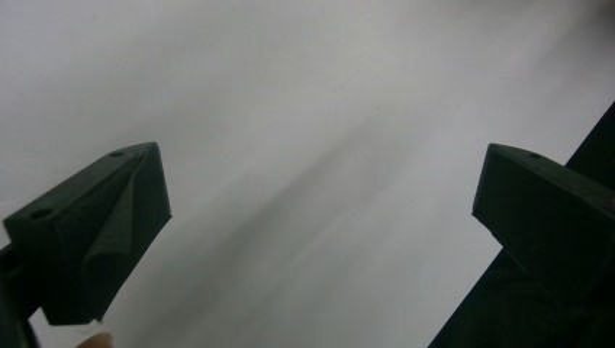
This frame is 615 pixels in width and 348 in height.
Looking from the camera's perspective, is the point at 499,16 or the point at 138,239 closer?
the point at 138,239

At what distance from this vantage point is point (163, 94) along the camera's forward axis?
12.7 centimetres

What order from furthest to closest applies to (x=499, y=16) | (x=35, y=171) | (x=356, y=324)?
(x=499, y=16), (x=356, y=324), (x=35, y=171)

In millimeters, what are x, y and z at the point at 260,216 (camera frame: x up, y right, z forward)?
(-18, -20, 134)

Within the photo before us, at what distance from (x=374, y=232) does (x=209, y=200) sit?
7.6cm

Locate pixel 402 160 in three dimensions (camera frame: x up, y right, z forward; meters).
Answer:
(0.007, 0.047, 0.156)

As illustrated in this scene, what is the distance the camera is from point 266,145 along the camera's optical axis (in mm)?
137

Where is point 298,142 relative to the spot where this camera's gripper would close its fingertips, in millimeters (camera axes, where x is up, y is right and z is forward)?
(9, -9, 34)

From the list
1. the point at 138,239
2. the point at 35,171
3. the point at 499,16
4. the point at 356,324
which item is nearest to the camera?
the point at 138,239

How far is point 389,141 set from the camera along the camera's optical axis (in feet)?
0.51

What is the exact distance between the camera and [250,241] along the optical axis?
0.13 meters

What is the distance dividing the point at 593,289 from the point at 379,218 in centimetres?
9.1

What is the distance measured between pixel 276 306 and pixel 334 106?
9.3 cm

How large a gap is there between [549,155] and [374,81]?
11.7 cm

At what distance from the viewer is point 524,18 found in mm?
187

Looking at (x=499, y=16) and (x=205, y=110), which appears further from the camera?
(x=499, y=16)

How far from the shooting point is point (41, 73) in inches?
4.57

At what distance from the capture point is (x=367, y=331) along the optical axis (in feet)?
0.47

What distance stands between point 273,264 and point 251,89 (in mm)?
76

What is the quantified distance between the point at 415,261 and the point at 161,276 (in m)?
0.11

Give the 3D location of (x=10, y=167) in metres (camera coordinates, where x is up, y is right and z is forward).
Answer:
(0.002, -0.106, 0.111)

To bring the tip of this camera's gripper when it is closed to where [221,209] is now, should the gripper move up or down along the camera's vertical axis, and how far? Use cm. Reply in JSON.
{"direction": "down", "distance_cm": 1.9}

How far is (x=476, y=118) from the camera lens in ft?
0.56

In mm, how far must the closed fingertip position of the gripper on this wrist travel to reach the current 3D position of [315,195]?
37

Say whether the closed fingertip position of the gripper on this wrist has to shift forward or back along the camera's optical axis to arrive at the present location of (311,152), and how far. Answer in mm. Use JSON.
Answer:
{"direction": "forward", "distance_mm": 35}

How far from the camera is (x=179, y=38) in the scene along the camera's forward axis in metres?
0.13
